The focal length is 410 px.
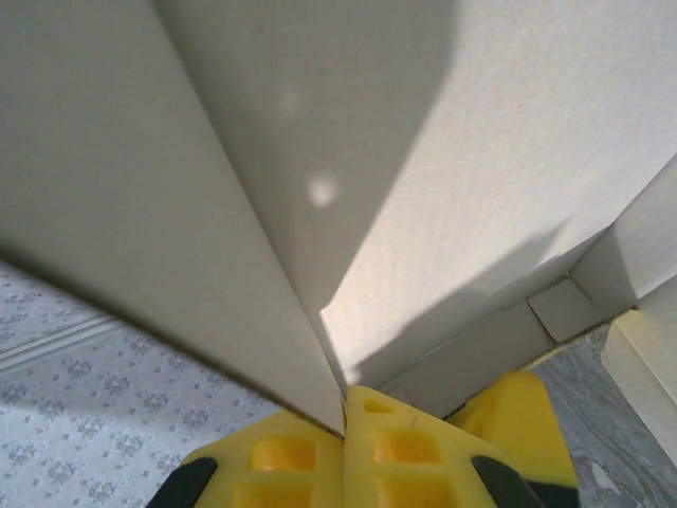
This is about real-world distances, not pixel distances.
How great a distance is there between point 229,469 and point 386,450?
2.7cm

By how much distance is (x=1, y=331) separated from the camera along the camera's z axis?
0.718 metres

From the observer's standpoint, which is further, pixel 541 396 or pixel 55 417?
pixel 55 417

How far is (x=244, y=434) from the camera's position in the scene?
0.072 m

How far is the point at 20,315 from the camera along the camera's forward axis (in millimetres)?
692

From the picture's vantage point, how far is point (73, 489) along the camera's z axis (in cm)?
75.5

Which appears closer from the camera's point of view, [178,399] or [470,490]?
[470,490]

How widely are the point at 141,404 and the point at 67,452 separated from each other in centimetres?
15.5

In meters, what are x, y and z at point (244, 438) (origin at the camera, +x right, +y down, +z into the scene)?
(-0.016, 0.031, 0.070)

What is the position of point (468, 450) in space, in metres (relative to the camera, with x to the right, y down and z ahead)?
(0.020, 0.031, 0.065)

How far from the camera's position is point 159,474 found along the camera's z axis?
2.493 ft

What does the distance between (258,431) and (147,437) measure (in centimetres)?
85.2

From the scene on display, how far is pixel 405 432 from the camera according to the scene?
7.2 centimetres

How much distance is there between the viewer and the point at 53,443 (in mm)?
779

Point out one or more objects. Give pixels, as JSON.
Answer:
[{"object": "box", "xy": [476, 159]}]

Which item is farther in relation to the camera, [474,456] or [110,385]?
[110,385]

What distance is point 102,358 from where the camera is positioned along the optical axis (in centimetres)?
82.7
